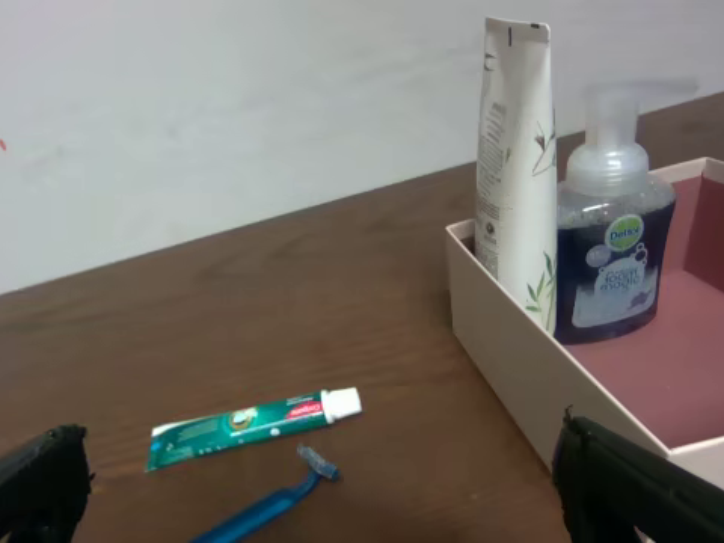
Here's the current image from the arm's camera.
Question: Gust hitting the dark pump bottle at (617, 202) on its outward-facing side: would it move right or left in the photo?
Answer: left

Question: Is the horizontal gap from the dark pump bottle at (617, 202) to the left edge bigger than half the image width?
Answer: yes

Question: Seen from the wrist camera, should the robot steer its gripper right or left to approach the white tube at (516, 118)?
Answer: right

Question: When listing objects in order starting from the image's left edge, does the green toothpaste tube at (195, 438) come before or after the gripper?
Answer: before

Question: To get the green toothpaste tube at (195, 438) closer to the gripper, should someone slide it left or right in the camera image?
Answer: right

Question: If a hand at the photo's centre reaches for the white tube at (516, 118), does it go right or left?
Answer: right

